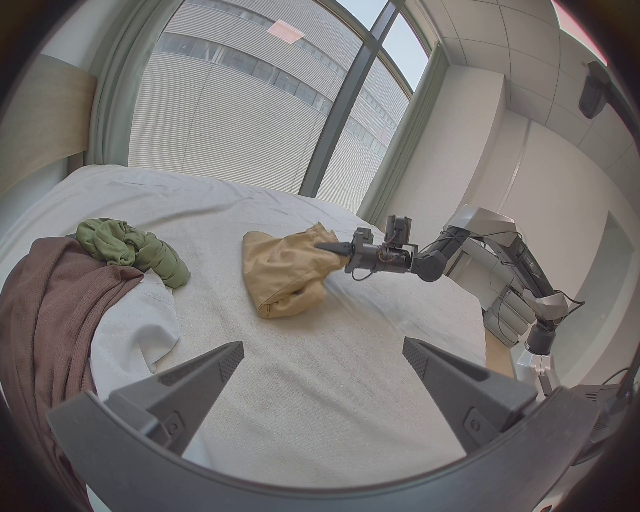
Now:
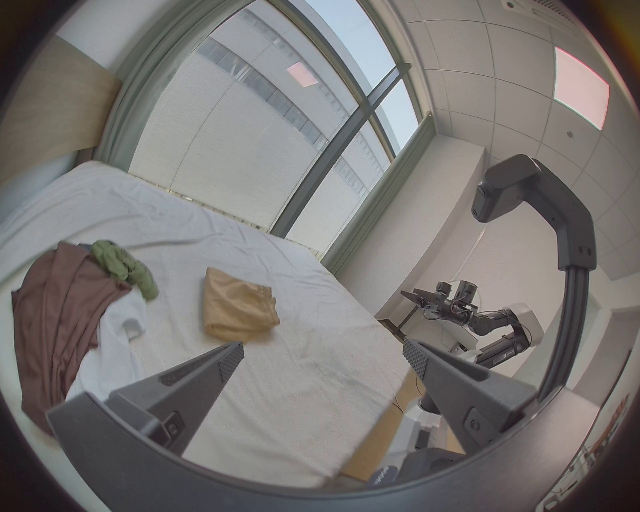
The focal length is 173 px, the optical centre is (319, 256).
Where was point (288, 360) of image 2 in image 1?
[388, 326]
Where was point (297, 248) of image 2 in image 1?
[333, 205]
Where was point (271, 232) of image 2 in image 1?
[299, 195]
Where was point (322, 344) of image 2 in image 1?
[409, 299]
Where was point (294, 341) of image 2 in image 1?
[383, 302]
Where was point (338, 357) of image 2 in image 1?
[429, 312]
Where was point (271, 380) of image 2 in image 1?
[384, 359]
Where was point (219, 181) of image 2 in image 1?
[232, 149]
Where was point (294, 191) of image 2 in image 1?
[315, 144]
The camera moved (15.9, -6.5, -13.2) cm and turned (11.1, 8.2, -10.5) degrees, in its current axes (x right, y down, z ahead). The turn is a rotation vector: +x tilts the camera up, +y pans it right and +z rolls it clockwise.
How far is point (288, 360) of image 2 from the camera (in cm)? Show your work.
In image 1: (388, 326)
Lens distortion: too large to triangulate
Depth by eye ~ 46.1 cm
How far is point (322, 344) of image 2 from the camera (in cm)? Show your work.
In image 1: (409, 299)
Lens distortion: too large to triangulate
Depth by eye ~ 62.0 cm
